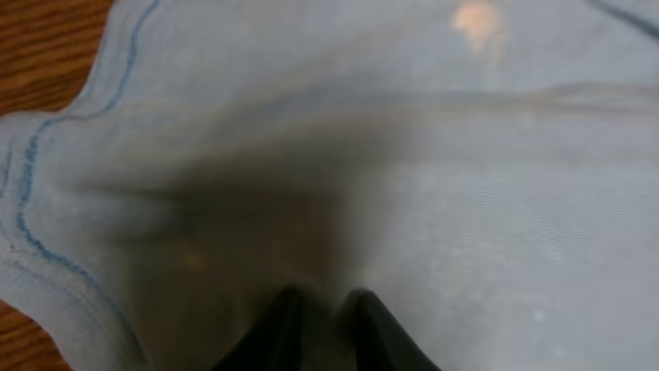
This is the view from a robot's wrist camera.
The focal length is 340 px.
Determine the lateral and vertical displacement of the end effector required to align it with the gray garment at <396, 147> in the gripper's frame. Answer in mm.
It's 20 millimetres to the right and 39 millimetres up.
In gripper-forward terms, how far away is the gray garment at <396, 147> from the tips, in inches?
Roughly 1 inch ahead of the tips.
